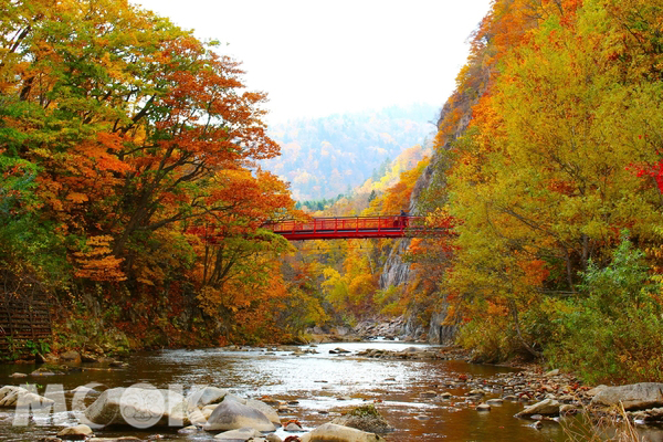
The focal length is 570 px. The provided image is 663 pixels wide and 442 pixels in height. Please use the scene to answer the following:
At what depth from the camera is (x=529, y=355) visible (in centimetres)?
1502

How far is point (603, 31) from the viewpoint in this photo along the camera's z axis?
13.6 m

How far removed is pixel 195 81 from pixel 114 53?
2.58 metres

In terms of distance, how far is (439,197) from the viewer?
23.5 m

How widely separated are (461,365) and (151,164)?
37.5 feet

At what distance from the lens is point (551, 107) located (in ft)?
40.2

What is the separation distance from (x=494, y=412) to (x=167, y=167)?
13.8 m

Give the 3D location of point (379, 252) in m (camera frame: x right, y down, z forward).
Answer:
(5.36, 3.51, 63.31)

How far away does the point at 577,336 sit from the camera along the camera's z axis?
959cm

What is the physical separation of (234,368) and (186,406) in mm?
6850

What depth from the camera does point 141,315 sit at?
2045 cm

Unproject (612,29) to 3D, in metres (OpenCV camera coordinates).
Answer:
(6.37, -4.34, 12.88)

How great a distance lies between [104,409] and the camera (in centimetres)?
594

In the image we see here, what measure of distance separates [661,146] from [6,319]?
13400mm

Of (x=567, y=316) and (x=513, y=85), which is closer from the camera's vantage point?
(x=567, y=316)

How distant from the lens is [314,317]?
3131 centimetres

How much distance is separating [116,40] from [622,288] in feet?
47.6

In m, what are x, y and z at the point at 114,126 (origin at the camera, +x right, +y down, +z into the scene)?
(-6.74, -2.93, 17.62)

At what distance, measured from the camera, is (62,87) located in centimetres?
1554

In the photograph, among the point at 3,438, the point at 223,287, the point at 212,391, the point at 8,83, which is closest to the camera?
the point at 3,438

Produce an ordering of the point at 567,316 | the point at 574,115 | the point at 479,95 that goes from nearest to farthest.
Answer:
the point at 567,316, the point at 574,115, the point at 479,95

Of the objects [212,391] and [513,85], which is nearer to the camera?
[212,391]

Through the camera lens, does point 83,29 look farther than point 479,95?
No
